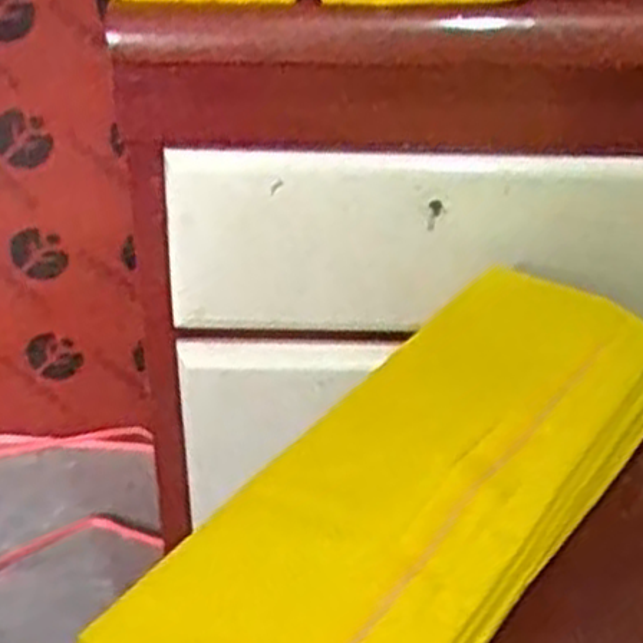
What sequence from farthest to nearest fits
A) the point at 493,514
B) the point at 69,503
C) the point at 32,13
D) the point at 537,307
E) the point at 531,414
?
the point at 69,503, the point at 32,13, the point at 537,307, the point at 531,414, the point at 493,514

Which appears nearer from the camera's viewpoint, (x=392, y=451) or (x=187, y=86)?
(x=392, y=451)

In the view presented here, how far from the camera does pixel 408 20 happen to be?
630mm

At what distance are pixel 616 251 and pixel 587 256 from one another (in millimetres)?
17

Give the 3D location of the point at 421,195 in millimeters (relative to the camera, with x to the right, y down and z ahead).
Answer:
(61, -77, 698)

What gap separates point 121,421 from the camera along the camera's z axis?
1494 mm

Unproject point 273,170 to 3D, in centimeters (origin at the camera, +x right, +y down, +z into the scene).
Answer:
(-3.0, -9.3, 69.0)

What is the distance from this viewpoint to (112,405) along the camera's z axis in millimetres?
1486

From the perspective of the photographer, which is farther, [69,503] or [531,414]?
[69,503]

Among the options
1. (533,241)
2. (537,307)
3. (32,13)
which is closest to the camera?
(537,307)

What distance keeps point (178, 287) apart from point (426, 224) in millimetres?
167

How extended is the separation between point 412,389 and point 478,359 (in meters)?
0.05

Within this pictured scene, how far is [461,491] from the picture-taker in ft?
1.68

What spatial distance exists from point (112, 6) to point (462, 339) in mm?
285

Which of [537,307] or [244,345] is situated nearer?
[537,307]

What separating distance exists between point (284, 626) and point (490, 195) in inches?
13.51

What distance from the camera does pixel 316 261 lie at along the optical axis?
2.370ft

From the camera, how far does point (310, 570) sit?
46.4cm

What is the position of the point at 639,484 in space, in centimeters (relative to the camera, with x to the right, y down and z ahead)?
(17.7, 9.1, 64.5)

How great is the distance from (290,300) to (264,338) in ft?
0.12

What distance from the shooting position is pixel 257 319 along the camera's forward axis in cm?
74.6

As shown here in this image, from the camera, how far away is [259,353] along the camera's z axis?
2.508 feet

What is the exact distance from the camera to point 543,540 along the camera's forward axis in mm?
532
